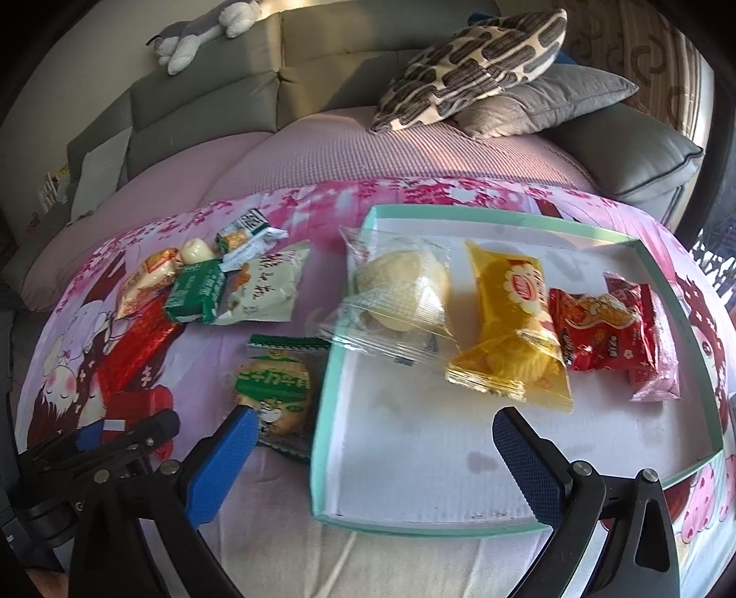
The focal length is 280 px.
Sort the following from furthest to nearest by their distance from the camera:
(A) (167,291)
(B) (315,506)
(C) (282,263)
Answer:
(A) (167,291) → (C) (282,263) → (B) (315,506)

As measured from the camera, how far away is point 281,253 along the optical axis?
0.223 m

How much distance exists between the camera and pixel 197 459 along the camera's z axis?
0.220 ft

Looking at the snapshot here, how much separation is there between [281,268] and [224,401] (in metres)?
0.109

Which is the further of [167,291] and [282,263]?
[167,291]

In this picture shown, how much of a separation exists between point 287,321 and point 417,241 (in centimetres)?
10.7

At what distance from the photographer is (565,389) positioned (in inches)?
4.81

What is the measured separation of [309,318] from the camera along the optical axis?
0.200 meters

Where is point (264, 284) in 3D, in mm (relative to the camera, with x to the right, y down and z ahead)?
(-83, -31, 203)

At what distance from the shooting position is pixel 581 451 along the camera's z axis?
0.401 feet

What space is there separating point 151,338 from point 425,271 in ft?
0.768

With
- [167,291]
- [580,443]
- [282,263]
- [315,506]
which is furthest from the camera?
[167,291]

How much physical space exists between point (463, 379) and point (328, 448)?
0.072 metres

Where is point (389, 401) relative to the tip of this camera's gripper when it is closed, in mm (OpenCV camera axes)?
(8, 7, 29)

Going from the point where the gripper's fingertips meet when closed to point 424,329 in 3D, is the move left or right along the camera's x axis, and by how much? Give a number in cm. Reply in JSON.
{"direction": "right", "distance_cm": 2.6}

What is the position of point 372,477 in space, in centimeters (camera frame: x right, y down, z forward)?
(0.0, 8.0, 13.3)

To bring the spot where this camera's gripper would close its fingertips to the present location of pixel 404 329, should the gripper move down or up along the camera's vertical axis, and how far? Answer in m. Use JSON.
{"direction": "up", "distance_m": 0.034}

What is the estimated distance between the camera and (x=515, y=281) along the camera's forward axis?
136 mm

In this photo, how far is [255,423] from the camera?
101 millimetres

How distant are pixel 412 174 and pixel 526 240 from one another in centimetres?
19.9

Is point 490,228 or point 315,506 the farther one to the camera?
point 490,228

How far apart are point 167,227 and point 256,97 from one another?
69.2cm

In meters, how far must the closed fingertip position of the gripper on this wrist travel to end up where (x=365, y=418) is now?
0.029

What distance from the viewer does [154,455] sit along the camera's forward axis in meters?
0.140

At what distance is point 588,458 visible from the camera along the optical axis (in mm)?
119

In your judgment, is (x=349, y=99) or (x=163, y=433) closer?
(x=163, y=433)

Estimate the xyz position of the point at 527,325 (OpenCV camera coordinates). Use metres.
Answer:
(0.073, 0.000, 0.120)
